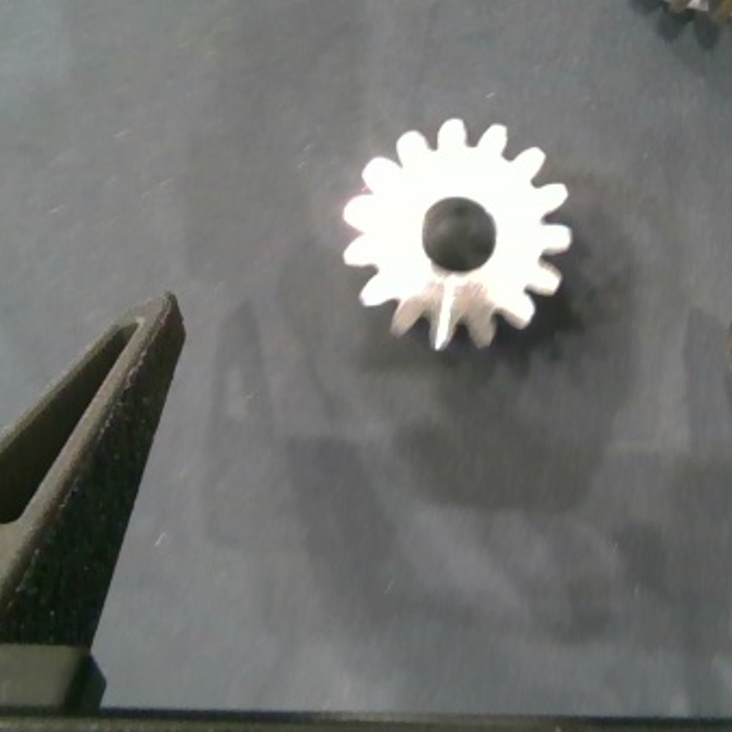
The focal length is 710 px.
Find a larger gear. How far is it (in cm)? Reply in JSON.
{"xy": [455, 180], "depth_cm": 13.5}
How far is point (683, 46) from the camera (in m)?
0.154
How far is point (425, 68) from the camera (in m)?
0.158
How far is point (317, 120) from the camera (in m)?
0.160
